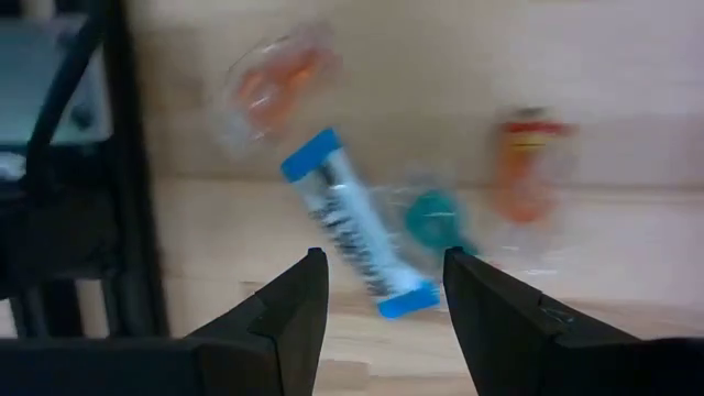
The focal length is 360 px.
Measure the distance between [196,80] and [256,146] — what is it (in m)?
0.041

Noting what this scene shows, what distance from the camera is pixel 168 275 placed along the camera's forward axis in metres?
0.193

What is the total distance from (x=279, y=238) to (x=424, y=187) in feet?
0.249

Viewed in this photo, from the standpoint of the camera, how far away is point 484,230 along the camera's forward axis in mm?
168

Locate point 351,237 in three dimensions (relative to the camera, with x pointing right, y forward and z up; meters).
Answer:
(-0.002, 0.162, -0.016)

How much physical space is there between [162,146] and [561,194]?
0.627 feet

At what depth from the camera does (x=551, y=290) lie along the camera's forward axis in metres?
0.171

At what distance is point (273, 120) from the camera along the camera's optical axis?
0.546ft

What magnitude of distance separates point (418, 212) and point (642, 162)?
0.099m

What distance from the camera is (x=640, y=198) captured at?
15.7 centimetres

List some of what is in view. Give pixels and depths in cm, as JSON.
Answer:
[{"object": "blue-and-white candy", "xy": [352, 229], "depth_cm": 16.1}]

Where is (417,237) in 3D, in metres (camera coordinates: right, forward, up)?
(0.029, 0.168, -0.017)

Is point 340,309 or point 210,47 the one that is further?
point 340,309

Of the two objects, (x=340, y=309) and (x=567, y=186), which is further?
(x=340, y=309)

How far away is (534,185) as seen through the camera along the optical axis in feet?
0.528

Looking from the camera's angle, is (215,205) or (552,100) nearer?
(552,100)

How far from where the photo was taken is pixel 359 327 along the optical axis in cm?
18.8

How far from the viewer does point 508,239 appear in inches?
6.61
